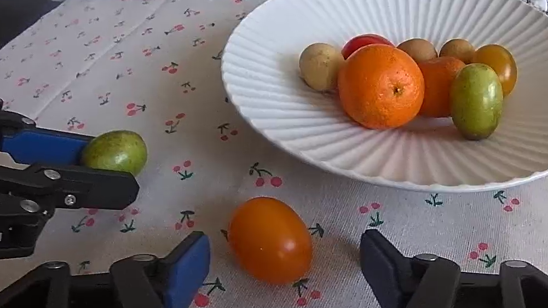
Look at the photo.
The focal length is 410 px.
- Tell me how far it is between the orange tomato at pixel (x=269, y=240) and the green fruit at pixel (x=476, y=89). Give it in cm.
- Roughly 11.4 centimetres
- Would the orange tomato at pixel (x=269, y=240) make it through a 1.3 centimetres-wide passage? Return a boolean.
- False
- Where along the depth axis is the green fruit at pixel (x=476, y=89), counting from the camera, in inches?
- Roughly 6.8 inches
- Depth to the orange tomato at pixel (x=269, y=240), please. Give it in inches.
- Roughly 6.0 inches
